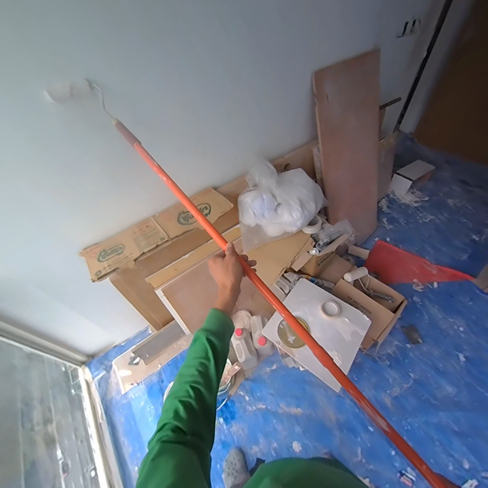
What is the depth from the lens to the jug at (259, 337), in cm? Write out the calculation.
Edge pixels: (255, 315), (266, 355)
True span parallel to the image plane ≈ 24.9 cm
Span in pixels = √((266 - 255)² + (355 - 315)²) = 41 px
Focal length ≈ 230 px
Distance from the camera = focal length × true span / span in pixels = 230 × 24.9 / 41 = 139.7 cm
